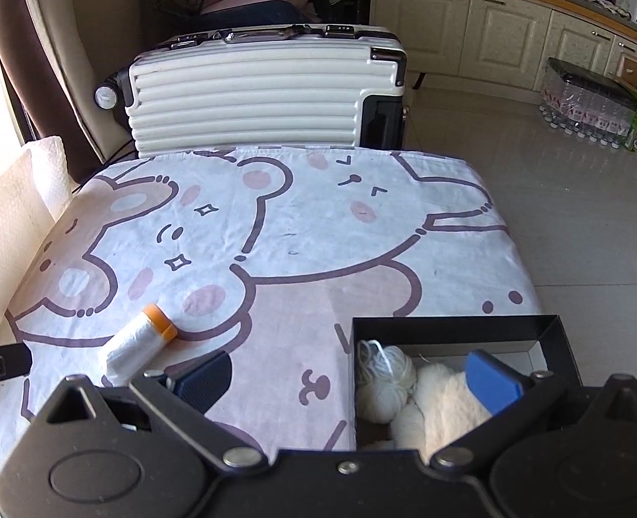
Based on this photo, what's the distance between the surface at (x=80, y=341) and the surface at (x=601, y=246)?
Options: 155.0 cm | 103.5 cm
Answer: 103.5 cm
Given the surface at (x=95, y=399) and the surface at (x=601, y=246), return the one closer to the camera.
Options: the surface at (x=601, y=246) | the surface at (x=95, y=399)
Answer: the surface at (x=95, y=399)
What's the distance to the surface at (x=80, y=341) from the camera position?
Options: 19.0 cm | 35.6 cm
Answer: 35.6 cm
